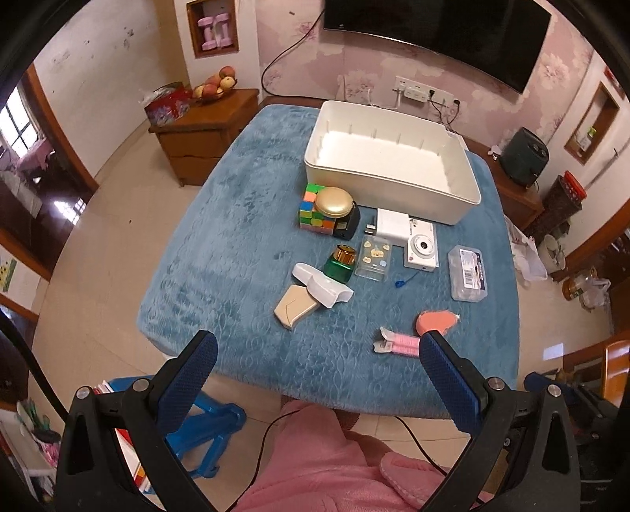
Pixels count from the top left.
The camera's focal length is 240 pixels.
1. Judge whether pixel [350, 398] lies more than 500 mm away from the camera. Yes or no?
No.
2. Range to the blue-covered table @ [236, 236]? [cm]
That's 38.5 cm.
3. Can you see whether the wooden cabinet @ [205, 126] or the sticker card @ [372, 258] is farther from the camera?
The wooden cabinet, I'd say.
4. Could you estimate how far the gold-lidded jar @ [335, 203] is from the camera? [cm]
The camera is 33.5 cm from the gold-lidded jar @ [335, 203].
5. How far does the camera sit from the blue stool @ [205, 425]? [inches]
Roughly 22.1 in from the viewpoint.
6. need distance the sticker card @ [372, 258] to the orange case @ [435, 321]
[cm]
About 13.2 cm.
